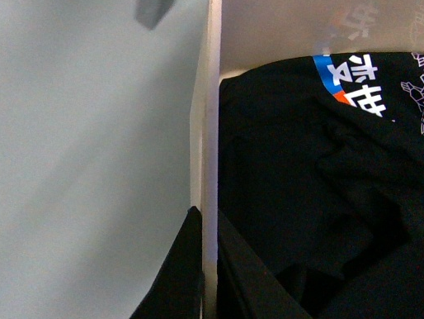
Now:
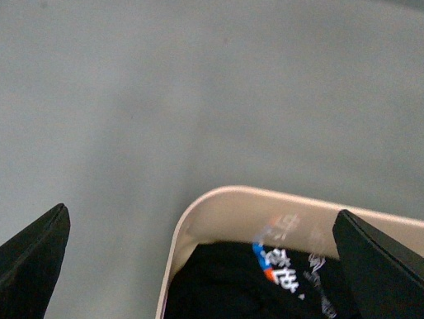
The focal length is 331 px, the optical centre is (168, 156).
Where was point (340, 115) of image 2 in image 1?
out of view
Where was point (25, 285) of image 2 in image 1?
on the gripper
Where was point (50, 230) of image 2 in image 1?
on the gripper
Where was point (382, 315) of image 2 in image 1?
on the gripper
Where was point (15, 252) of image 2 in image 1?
on the gripper
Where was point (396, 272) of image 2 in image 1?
on the gripper
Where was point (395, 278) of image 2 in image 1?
on the gripper
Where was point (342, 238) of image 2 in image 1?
on the gripper
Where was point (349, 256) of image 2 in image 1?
on the gripper
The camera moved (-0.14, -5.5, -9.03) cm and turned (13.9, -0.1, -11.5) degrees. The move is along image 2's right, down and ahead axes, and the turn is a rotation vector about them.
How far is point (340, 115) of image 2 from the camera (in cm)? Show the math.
Same point in image 1: out of view, so can't triangulate
Estimated depth ≈ 58.3 cm
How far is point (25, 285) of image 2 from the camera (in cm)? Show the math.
Same point in image 1: it moves with the camera, so can't triangulate
Estimated depth ≈ 7.7 cm
